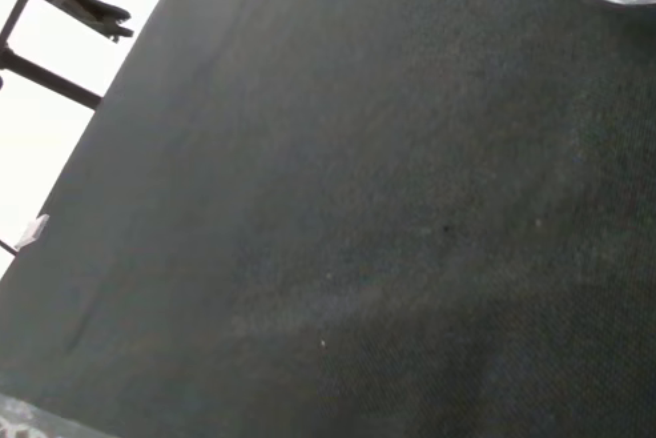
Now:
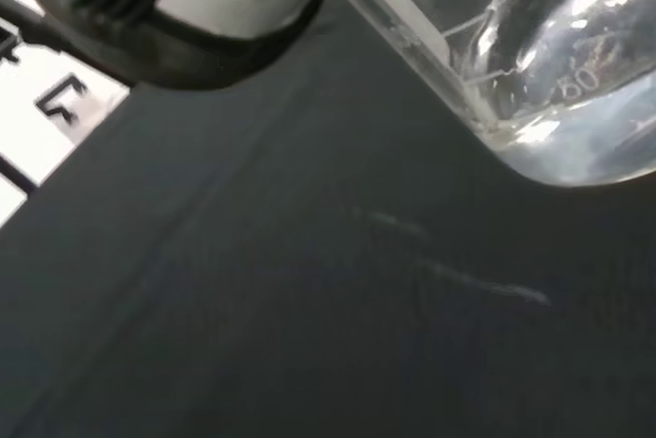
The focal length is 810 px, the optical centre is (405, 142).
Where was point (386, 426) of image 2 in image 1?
[445, 165]
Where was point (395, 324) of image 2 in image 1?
[442, 48]
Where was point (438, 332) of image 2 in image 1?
[496, 30]
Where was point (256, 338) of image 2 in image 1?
[291, 137]
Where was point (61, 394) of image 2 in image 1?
[119, 272]
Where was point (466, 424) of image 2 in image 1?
[549, 117]
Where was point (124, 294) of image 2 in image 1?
[169, 155]
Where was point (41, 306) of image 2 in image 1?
[104, 199]
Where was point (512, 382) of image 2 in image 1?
[608, 38]
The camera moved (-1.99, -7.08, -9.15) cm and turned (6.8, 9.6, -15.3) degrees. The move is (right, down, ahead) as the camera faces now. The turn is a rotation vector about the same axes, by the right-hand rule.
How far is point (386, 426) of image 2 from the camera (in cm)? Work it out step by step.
Same point in image 1: (445, 165)
Lens distortion: small
Without the rotation = (445, 165) rotated by (-6.8, -9.6, 15.3) degrees = (289, 253)
Disparity in y = 253 - 426 = -173 px
Pixels from centre = 253 - 142 = 111 px
Depth = (focal length * move down - pixels from centre * move ahead) / disparity = (810 * (-7.08) - 111 * (-9.15)) / (-173) = (-5734.8 - (-1015.65)) / (-173) = -4719.15 / (-173) = 27.3 cm
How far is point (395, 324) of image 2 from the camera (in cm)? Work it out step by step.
Same point in image 1: (442, 48)
Lens distortion: small
Without the rotation = (442, 48) rotated by (-6.8, -9.6, 15.3) degrees = (318, 138)
Disparity in y = 138 - 324 = -186 px
Pixels from centre = 138 - 142 = -4 px
Depth = (focal length * move down - pixels from centre * move ahead) / disparity = (810 * (-7.08) - (-4) * (-9.15)) / (-186) = (-5734.8 - 36.6) / (-186) = -5771.4 / (-186) = 31.0 cm
